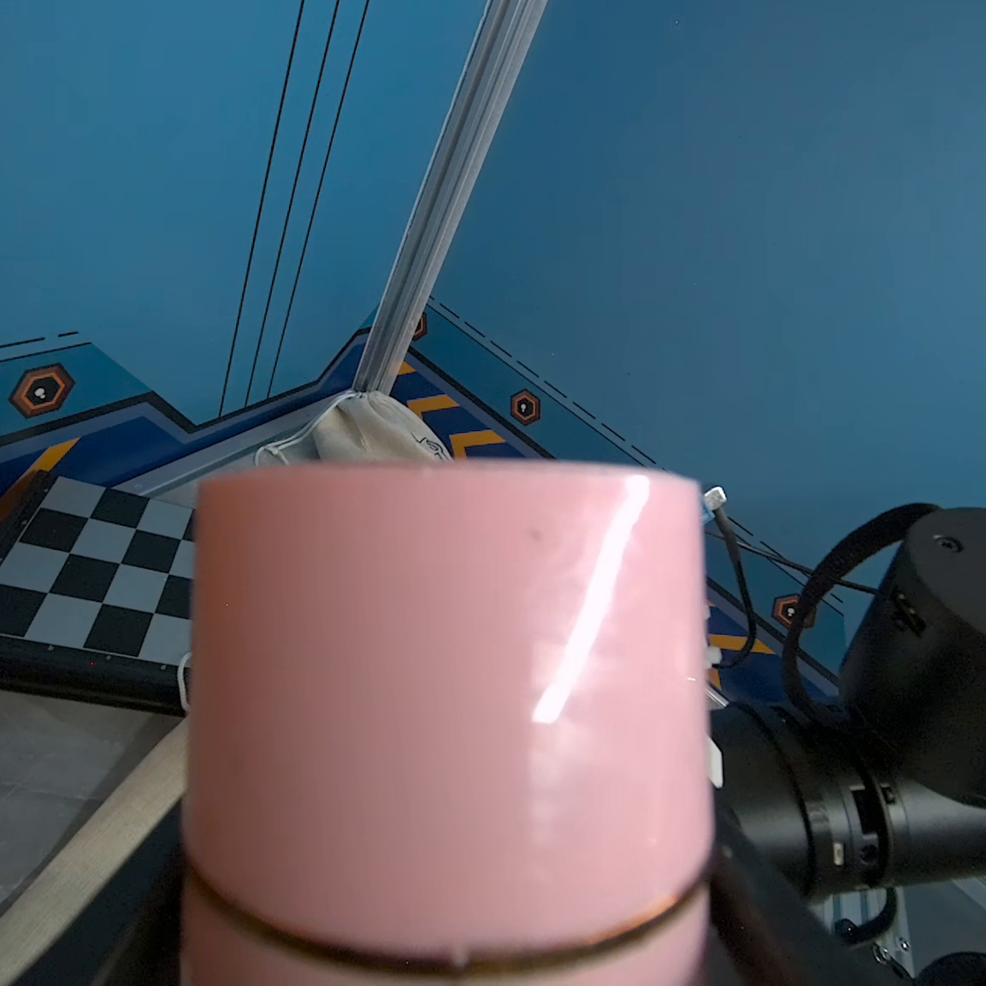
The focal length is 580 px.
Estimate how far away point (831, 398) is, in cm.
59.4
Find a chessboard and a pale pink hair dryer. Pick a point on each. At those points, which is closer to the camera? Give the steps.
Chessboard: pixel (62, 616), depth ≈ 40.3 cm
Pale pink hair dryer: pixel (451, 777), depth ≈ 5.8 cm
Depths: 5.8 < 40.3
Closer to the camera: pale pink hair dryer
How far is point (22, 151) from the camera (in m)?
0.343
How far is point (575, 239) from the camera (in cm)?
67.4
